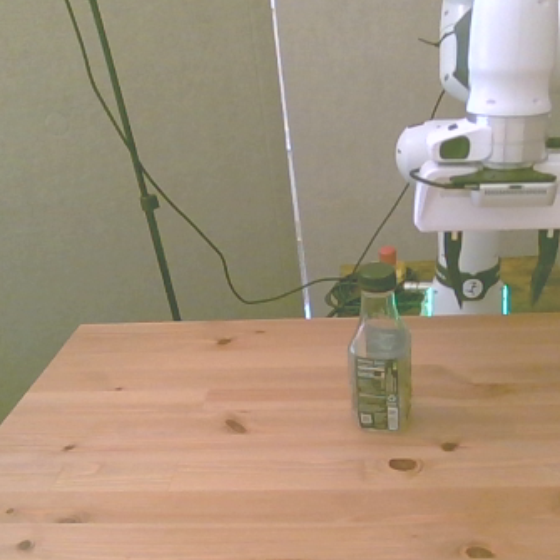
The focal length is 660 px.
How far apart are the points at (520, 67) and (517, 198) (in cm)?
13.3
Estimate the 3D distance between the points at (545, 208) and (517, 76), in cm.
14.3
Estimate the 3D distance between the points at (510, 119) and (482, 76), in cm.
5.1
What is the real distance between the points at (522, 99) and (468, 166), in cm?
8.2
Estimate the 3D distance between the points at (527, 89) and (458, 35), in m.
0.10
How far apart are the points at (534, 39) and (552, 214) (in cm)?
17.9
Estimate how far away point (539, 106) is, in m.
0.65
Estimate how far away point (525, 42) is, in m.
0.61
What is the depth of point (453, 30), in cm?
68.9
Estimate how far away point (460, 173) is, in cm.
69.2
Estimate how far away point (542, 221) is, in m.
0.72
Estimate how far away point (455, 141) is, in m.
0.67
